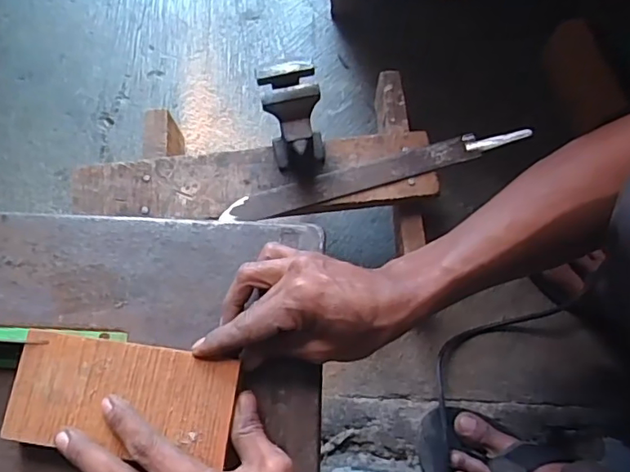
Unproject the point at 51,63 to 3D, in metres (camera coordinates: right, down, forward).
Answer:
(-0.376, -0.247, 0.745)

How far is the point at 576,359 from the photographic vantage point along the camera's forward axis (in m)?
0.651

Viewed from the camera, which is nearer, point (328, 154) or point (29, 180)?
point (328, 154)

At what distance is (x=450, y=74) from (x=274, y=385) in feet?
1.739

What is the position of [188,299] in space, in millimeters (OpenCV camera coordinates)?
(-103, 51, 429)

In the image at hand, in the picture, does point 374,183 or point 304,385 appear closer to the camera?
point 304,385

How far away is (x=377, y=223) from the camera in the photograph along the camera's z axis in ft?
2.271

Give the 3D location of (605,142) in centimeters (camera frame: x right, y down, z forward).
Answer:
(21.3, -6.9, 39.6)

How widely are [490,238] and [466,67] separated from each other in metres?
0.437

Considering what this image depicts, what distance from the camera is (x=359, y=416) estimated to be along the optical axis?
2.077 ft

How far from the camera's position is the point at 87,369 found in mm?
381

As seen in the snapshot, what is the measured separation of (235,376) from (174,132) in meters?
0.401

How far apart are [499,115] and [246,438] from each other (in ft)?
1.820

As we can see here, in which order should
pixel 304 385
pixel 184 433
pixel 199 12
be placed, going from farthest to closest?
pixel 199 12
pixel 304 385
pixel 184 433

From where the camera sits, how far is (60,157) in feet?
2.324

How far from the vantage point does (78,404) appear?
373 mm

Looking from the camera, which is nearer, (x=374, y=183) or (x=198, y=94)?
(x=374, y=183)

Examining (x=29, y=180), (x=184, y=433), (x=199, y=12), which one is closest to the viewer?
(x=184, y=433)

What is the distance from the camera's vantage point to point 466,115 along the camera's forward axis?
0.733m

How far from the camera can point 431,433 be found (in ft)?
2.014

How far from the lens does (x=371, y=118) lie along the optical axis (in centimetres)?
73.7

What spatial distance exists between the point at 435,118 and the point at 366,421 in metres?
0.411

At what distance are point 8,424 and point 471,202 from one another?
56.5cm
